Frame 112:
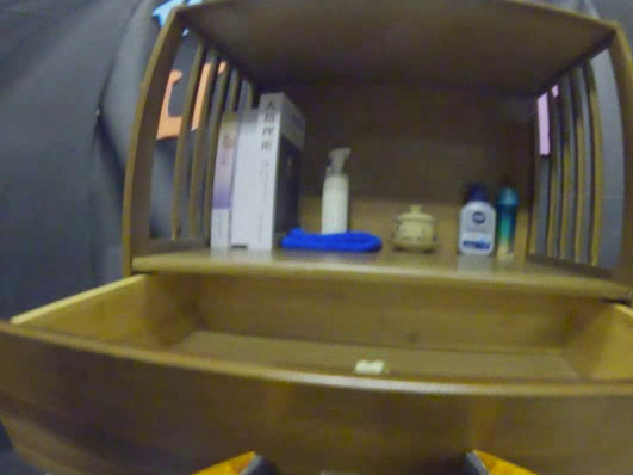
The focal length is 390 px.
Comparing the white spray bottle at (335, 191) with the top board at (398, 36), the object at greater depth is the white spray bottle.
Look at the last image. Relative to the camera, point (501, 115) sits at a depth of twenty-seven inches.
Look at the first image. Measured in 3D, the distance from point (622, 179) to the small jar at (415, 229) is twenty-eight inches.
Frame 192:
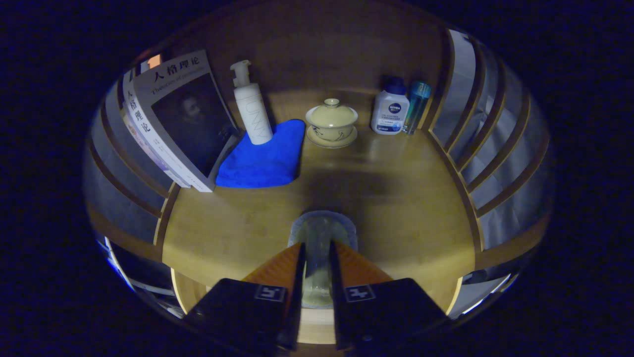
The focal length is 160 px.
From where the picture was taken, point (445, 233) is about seven inches away.
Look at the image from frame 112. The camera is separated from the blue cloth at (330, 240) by twenty-three inches.
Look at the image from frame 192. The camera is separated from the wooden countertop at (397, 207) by eight inches.
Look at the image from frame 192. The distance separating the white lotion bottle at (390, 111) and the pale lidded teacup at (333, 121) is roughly four inches.
